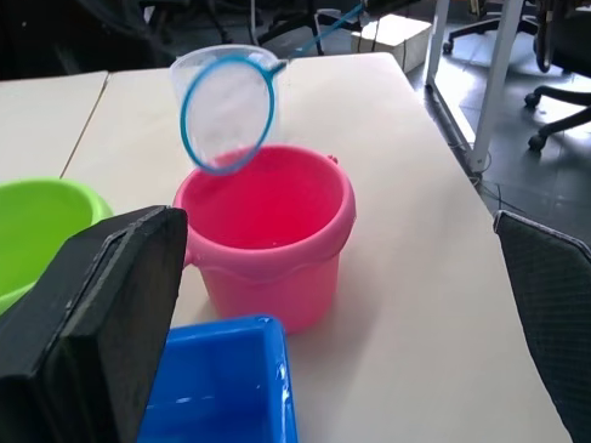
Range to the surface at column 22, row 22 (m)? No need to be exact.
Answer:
About 0.83 m.
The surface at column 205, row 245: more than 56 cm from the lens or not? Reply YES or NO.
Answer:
NO.
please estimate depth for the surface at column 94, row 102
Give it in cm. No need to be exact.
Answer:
About 65 cm.
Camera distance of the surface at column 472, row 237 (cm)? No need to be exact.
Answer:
About 39 cm.
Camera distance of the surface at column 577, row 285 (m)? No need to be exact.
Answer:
About 0.07 m.
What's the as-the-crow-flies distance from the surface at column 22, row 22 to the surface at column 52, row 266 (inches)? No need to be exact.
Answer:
About 37 in.
